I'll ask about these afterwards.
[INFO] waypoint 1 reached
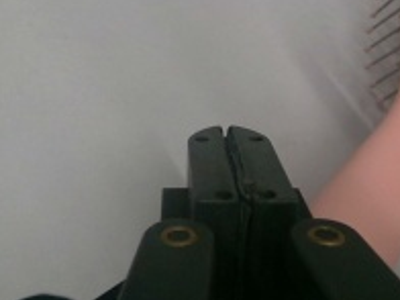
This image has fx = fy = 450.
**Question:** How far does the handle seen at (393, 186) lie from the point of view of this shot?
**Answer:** Approximately 3.8 inches.

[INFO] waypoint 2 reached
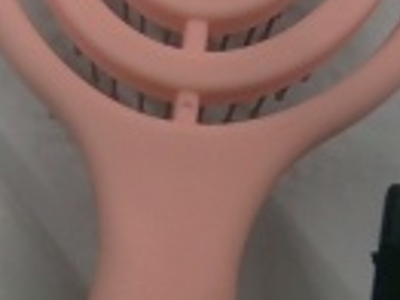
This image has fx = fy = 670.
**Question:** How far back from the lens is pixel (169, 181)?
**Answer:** Approximately 3.5 inches.

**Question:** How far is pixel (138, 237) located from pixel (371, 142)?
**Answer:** Approximately 2.2 inches.

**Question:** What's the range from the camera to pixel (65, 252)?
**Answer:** Approximately 4.4 inches.

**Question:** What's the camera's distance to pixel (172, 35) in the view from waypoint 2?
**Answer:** Approximately 3.9 inches.

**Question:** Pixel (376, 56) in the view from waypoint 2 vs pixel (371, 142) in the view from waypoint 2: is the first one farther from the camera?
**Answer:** No.

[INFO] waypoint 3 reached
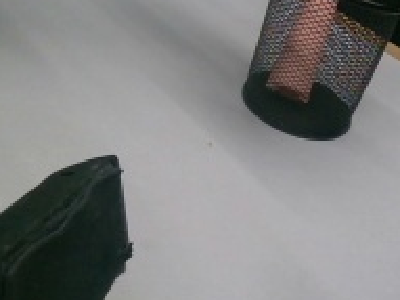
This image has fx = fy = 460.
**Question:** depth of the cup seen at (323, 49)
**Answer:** Approximately 10.5 inches.

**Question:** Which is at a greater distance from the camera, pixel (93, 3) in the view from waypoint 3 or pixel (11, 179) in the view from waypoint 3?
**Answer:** Pixel (93, 3) in the view from waypoint 3.

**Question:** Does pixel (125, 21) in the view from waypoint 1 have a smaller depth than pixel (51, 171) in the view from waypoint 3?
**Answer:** Yes.

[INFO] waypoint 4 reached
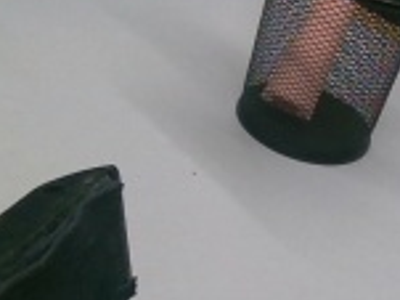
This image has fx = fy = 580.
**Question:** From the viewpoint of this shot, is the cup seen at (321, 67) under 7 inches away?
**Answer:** No.

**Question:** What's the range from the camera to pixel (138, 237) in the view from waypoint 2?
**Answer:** Approximately 3.4 inches.

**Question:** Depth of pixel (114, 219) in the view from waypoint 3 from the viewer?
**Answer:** Approximately 3.5 inches.

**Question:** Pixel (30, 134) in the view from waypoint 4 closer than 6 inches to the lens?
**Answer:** No.

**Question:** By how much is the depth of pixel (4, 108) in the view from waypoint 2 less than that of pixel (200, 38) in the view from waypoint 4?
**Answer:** 12.1 inches.

